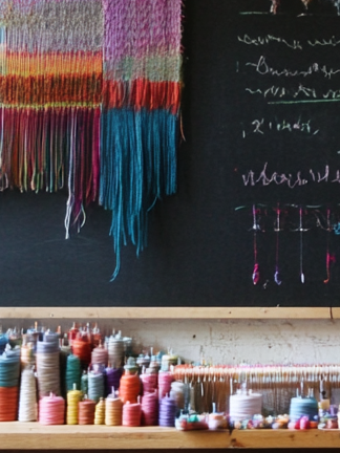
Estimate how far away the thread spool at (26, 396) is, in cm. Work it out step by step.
Opposite edges: (28, 364), (28, 422)
Actual size ≈ 21.5 cm
Size in pixels = 422 - 364 = 58 px
Focal length ≈ 1150 px
Distance = focal length * actual size / size in pixels = 1150 * 21.5 / 58 = 426.3 cm
